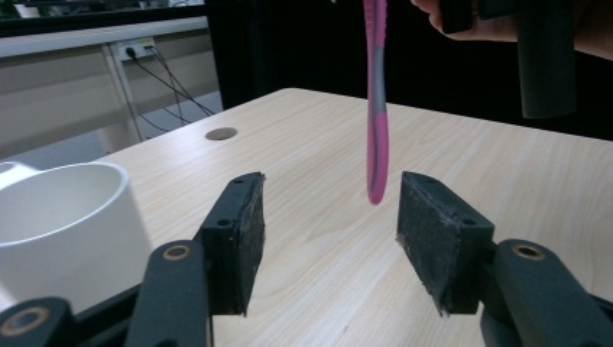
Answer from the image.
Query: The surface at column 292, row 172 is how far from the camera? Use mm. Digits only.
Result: 370
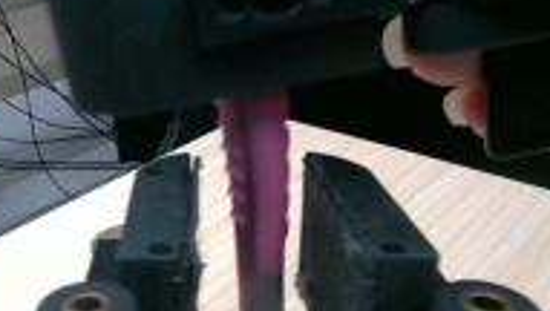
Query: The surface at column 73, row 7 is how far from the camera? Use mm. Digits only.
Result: 60
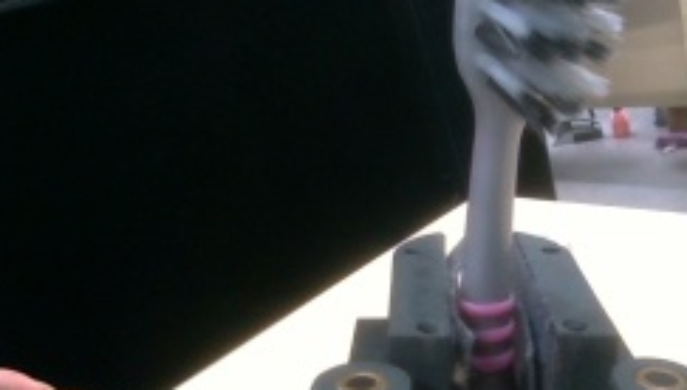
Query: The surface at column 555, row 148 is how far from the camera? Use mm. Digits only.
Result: 2614
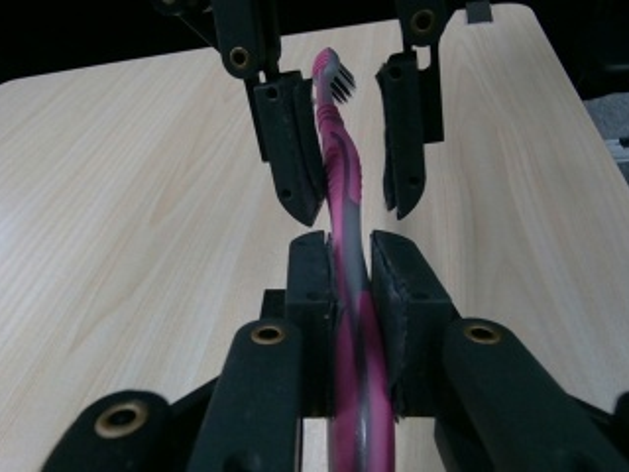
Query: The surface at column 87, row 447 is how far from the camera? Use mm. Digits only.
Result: 52
